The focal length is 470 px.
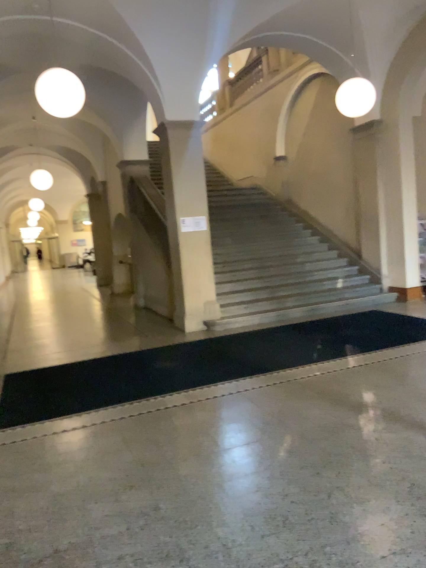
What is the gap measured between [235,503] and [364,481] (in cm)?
78

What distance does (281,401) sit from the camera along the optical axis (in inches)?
166

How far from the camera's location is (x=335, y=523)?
2.46 m

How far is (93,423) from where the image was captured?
4059 mm

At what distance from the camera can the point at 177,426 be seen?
12.7 ft

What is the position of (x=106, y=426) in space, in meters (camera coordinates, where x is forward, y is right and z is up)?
(3.99, -0.89, -1.25)

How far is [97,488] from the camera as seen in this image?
9.85 feet

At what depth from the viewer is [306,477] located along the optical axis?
2918 millimetres

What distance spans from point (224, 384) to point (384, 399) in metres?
1.56

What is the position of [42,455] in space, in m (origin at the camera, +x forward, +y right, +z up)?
(3.55, -1.27, -1.32)

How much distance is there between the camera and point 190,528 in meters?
2.54

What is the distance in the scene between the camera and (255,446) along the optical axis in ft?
11.1

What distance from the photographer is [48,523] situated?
2.66 metres

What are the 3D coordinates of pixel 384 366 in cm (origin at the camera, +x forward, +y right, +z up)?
(488, 177, -91)
